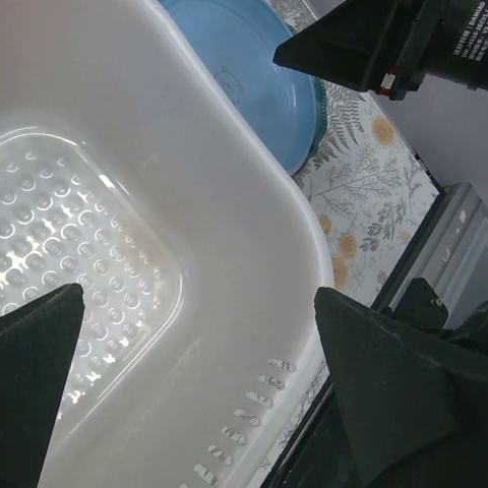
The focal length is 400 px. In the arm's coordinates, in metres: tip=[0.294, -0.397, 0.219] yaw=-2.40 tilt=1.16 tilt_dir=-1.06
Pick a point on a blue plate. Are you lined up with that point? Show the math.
Blue plate: at (235, 36)
Spot straight below the gripper: (88, 318)
Gap right in the picture ≈ 0.114 m
Gap up in the picture ≈ 0.275 m
Picture right, in the arm's axes = (cos(yaw), sin(yaw)) = (cos(-2.40), sin(-2.40)) = (-0.737, -0.675)
Picture up, in the arm's axes = (-sin(yaw), cos(yaw)) = (0.675, -0.737)
Move = gap right × picture right + gap up × picture up = 0.114 × (-0.737, -0.675) + 0.275 × (0.675, -0.737) = (0.102, -0.280) m
Goal = tip + move = (0.294, -0.397) + (0.102, -0.280) = (0.396, -0.677) m
Distance to move = √(0.102² + (-0.280)²) = 0.298 m
Lined up (within 0.02 m)? 0.298 ≥ 0.02, so no
